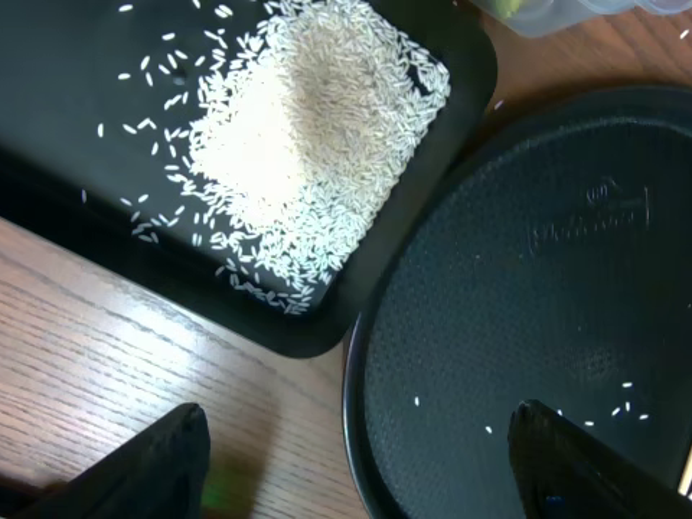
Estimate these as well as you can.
Depth-wise, along the approach, the black rectangular tray near (9, 91) lies in front of the fingers by 164 mm.
The in-plane displacement between the gripper axis and the black rectangular tray near (9, 91) amounts to 168 mm left and 47 mm up.
To be in line with the shallow black tray near (554, 281), the fingertips should slide 124 mm right.
In the pointing direction, the distance still to close between the jaws and the shallow black tray near (554, 281) is 193 mm.
